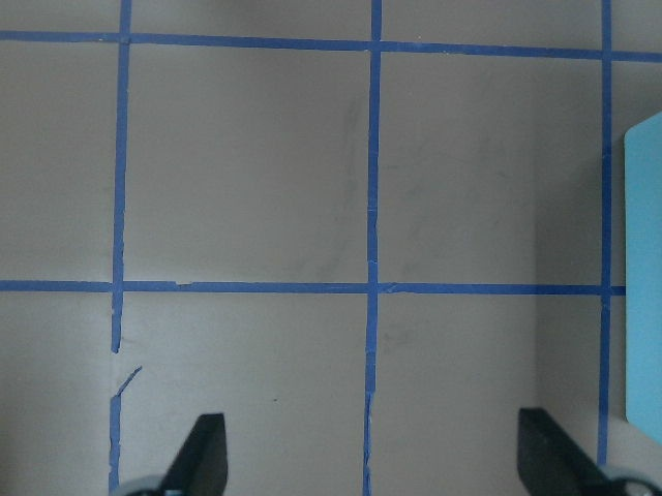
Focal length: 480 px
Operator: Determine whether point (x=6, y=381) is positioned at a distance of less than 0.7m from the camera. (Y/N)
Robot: Y
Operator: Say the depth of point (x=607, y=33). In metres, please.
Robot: 0.485m
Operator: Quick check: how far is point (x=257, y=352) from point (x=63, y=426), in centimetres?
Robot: 19.8cm
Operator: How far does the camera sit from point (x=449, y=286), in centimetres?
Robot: 47.7cm
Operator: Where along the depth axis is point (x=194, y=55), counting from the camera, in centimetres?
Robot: 46.5cm
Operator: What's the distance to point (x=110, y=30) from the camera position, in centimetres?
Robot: 46.1cm
